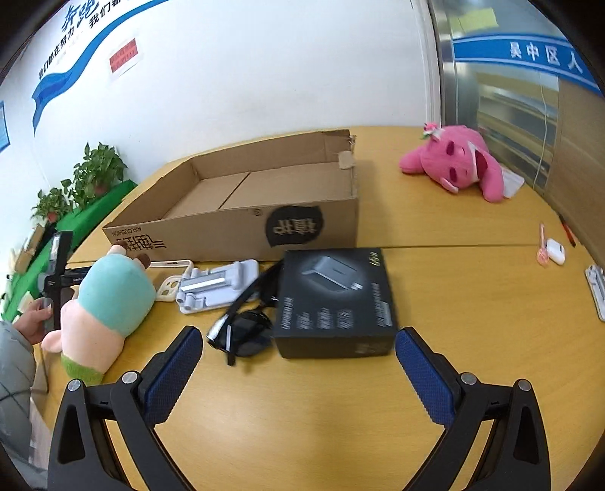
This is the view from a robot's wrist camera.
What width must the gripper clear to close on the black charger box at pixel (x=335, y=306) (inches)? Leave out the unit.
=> 3.8
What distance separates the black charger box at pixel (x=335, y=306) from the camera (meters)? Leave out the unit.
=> 0.184
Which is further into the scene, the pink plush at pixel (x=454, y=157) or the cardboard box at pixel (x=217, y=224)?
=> pink plush
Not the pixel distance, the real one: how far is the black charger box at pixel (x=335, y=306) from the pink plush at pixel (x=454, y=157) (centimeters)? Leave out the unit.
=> 35.5
